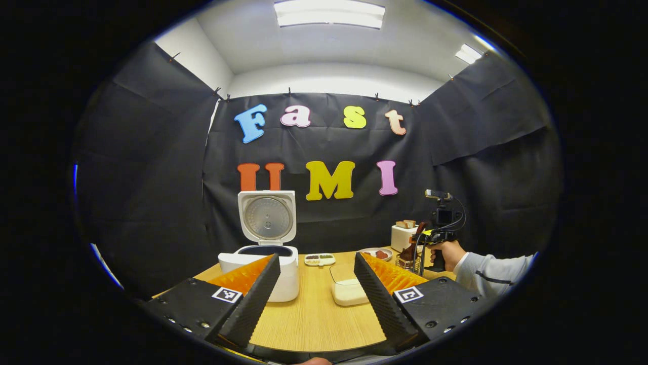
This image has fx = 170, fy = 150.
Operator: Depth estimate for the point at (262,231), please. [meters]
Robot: 0.591 meters
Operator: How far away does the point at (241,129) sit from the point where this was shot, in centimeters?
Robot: 101.4 centimeters
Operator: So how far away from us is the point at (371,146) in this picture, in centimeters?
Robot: 107.4 centimeters
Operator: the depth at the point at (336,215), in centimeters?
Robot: 103.7 centimeters
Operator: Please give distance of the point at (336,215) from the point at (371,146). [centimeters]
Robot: 59.6 centimeters
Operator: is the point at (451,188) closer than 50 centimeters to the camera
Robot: no
